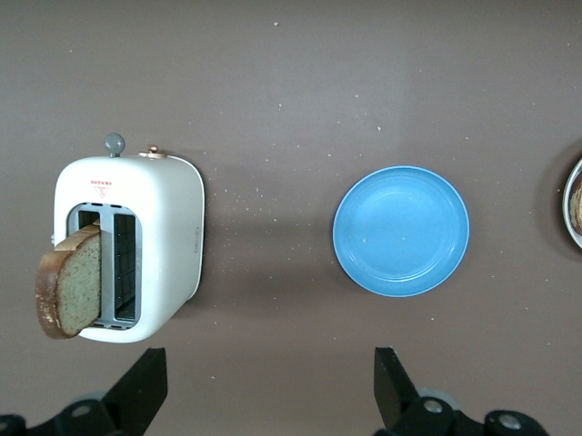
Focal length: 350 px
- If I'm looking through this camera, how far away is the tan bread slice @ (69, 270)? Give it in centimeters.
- 34.9 centimeters
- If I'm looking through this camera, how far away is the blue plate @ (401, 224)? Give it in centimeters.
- 53.3 centimeters
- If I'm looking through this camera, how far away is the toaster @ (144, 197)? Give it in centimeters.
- 38.7 centimeters
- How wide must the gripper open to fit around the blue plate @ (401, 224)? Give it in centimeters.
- 20.0 centimeters
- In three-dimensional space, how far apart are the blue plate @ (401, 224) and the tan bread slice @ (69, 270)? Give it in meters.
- 0.431 meters
